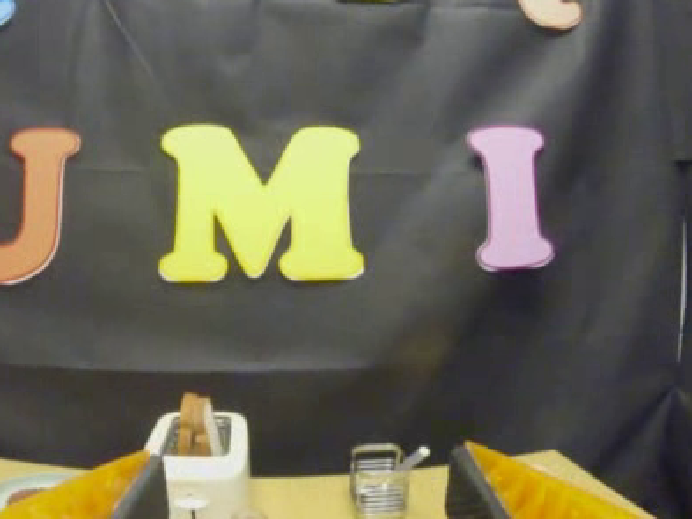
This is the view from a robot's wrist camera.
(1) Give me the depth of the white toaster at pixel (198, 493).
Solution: 58.9 centimetres
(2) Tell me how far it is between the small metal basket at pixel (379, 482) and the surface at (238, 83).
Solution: 77.5 centimetres
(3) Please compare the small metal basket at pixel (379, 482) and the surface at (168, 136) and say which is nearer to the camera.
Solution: the small metal basket at pixel (379, 482)
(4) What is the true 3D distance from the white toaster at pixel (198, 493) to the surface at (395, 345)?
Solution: 48.7 centimetres
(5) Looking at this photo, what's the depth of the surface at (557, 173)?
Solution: 104.3 centimetres
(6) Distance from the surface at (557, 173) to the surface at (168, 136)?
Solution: 71.9 centimetres
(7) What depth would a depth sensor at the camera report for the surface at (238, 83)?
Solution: 95.6 centimetres
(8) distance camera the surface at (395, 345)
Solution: 98.6 centimetres
